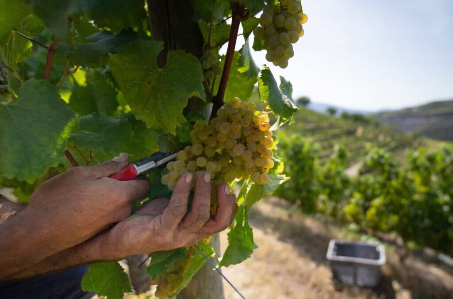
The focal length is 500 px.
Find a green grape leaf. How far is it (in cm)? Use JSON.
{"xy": [156, 83], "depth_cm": 77.8}
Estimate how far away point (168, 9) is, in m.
0.815
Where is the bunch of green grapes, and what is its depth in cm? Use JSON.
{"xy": [228, 146], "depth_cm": 77.4}
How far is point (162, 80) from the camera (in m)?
0.773
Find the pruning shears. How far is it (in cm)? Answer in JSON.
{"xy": [145, 166], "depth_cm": 78.6}
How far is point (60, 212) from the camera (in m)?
0.695
